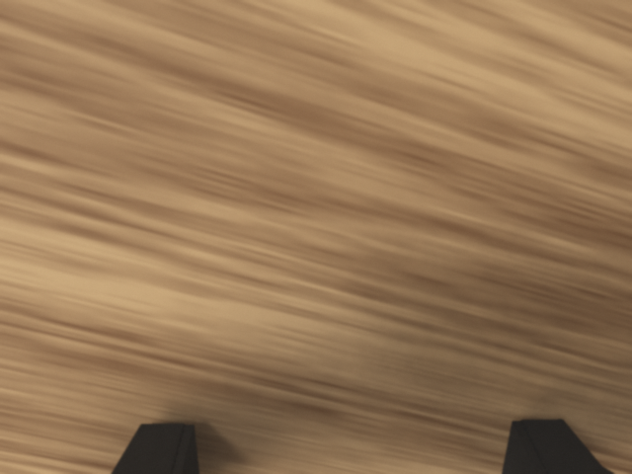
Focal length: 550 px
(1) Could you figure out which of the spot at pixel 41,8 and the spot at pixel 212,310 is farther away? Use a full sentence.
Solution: Out of the spot at pixel 41,8 and the spot at pixel 212,310, the one further from the camera is the spot at pixel 212,310.
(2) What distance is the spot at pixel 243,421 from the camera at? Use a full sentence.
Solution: Measured from the camera, the spot at pixel 243,421 is 11.4cm away.
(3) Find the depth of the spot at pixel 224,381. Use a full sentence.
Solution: The camera is separated from the spot at pixel 224,381 by 10.9cm.
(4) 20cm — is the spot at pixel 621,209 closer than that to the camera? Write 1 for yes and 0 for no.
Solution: 1
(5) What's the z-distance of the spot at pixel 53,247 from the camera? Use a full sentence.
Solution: From the lens, the spot at pixel 53,247 is about 9.5cm away.
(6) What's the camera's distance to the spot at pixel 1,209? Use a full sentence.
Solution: Looking through the camera, the spot at pixel 1,209 is about 9.2cm away.
